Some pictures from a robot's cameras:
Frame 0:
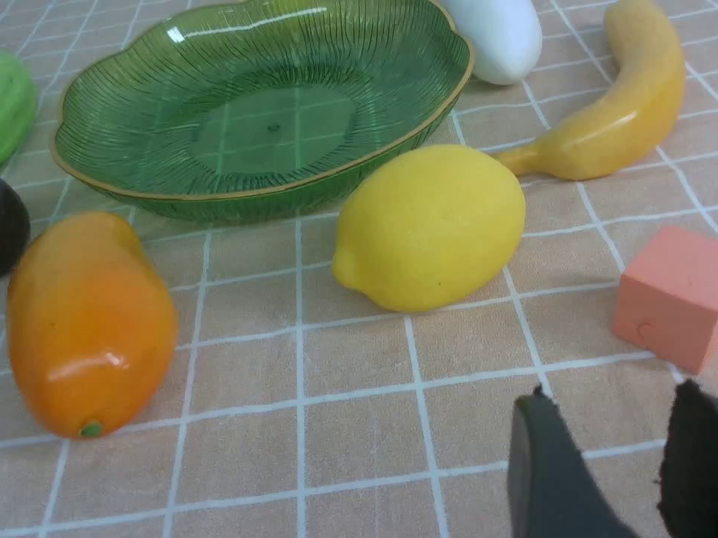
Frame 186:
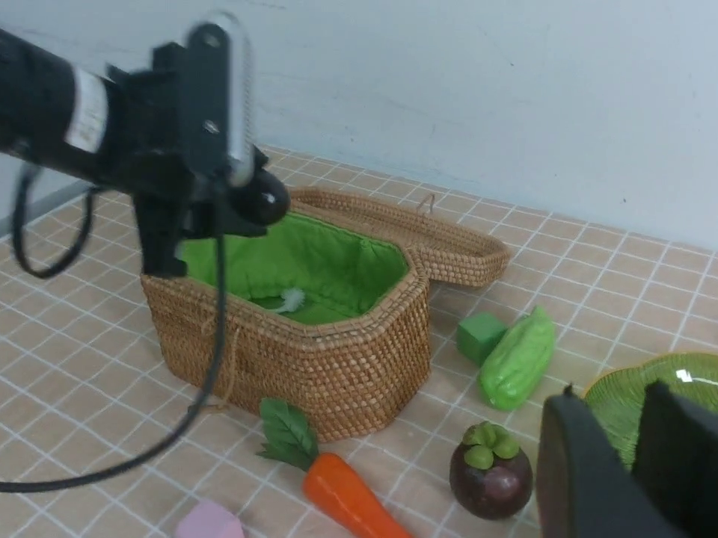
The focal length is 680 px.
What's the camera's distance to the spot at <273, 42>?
about 100.6 cm
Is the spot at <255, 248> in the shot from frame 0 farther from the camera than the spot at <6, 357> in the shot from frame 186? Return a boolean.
false
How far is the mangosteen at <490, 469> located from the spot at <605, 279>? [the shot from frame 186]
about 35.0 cm
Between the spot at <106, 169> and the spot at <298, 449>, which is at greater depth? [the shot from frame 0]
the spot at <106, 169>
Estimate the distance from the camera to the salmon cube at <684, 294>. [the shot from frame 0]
about 24.5 cm
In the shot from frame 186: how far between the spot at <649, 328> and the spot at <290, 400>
about 37.5 cm
